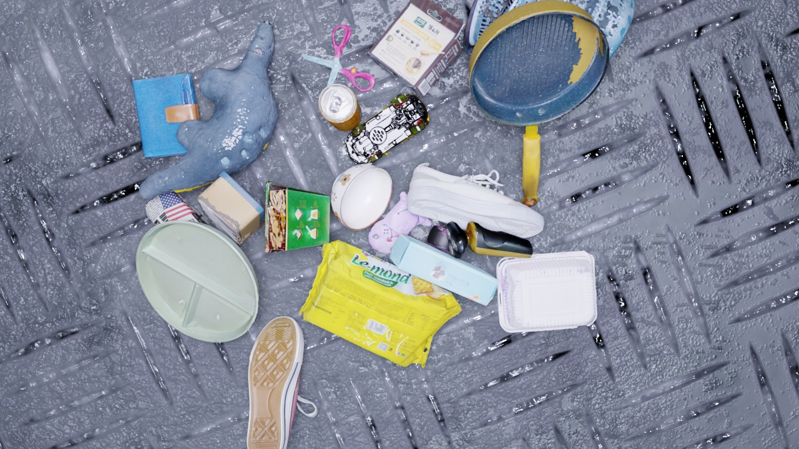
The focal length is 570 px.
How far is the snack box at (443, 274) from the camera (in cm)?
95.7
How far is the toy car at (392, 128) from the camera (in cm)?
96.8
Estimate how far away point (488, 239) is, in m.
0.920
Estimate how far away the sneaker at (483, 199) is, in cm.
96.5
